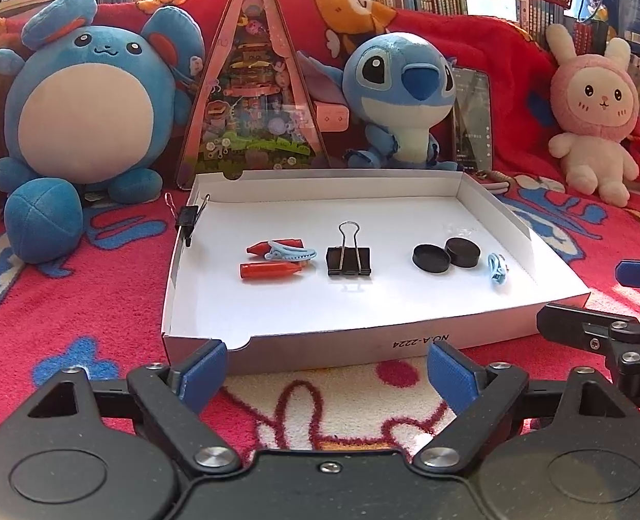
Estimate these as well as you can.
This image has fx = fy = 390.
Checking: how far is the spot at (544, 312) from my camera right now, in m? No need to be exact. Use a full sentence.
From the lens, the spot at (544, 312) is about 0.16m away.
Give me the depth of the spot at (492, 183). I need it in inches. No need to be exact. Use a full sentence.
Along the camera's viewing axis, the spot at (492, 183) is 19in out.
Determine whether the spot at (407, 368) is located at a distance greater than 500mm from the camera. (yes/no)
no
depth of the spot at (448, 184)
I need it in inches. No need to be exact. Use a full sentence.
In this image, the depth of the spot at (448, 184) is roughly 17in.
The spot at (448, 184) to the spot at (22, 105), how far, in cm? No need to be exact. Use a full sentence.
From the spot at (448, 184) to the spot at (22, 105) it is 47cm.
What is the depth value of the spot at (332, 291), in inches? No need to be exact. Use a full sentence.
The spot at (332, 291) sits 11in from the camera.
